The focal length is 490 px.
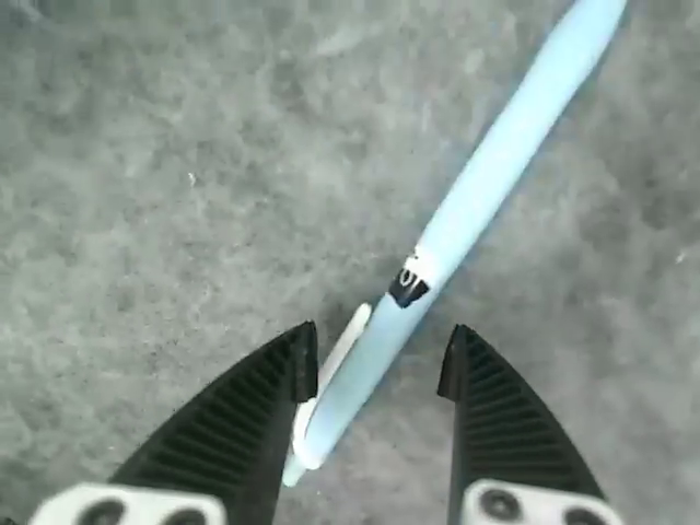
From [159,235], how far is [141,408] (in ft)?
0.169

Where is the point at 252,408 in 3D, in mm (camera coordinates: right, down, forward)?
(-22, 29, 99)

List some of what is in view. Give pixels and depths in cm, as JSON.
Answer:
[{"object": "pale-blue pen", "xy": [491, 165], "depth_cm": 10.6}]

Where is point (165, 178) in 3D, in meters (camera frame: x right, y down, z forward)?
(-0.045, -0.019, 0.113)

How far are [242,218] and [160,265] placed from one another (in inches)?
0.95

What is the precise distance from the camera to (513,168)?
0.350 feet

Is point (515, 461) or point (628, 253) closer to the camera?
point (515, 461)

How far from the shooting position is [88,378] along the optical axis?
133mm

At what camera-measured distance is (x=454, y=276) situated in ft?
0.402

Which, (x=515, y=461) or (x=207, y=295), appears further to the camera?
(x=207, y=295)

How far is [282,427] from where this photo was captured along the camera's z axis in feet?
0.342

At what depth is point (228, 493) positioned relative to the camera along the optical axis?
0.262 ft

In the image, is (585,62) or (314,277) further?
(314,277)

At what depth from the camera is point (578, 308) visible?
12.6 cm

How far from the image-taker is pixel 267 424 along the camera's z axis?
9.6 cm

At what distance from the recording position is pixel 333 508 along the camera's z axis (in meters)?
0.149

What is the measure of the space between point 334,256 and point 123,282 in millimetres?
53

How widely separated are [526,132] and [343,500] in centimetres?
11.5
